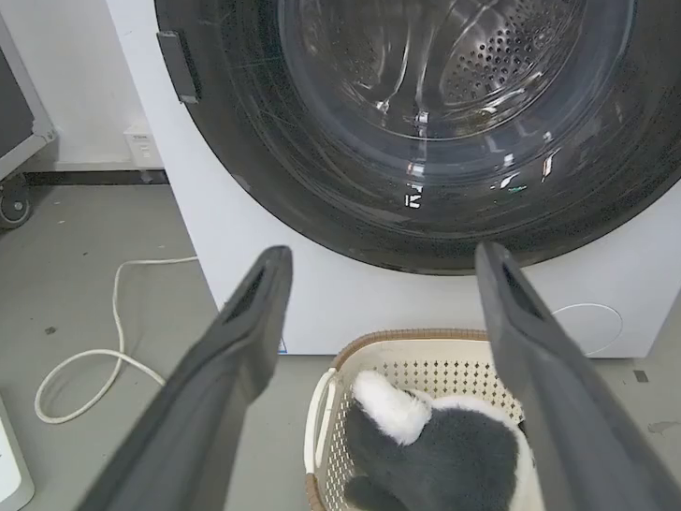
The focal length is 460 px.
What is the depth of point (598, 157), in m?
0.426
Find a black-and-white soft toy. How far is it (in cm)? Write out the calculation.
Pixel: (440, 447)
Endpoints: (345, 432), (529, 493)
Size in pixels = √((529 − 345)² + (493 − 432)²) = 194 px
Physical size ≈ 20.7 cm
Distance = focal length × physical size ÷ size in pixels = 460 × 20.7 ÷ 194 = 49.1 cm
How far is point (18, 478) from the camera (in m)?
0.560
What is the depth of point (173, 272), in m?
0.899
